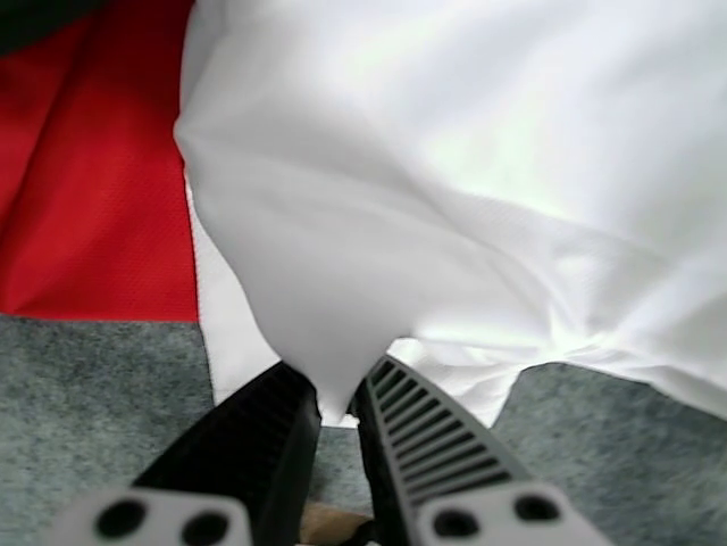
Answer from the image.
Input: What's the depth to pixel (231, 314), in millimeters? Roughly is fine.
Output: 176 millimetres
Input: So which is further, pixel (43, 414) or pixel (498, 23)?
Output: Pixel (43, 414)
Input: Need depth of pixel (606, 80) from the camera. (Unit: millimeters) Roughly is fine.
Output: 155 millimetres
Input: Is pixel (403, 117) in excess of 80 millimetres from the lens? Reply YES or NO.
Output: YES
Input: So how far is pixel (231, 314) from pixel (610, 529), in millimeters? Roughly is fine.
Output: 193 millimetres
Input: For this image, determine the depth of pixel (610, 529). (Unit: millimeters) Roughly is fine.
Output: 230 millimetres
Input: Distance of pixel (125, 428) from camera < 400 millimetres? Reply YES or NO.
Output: YES
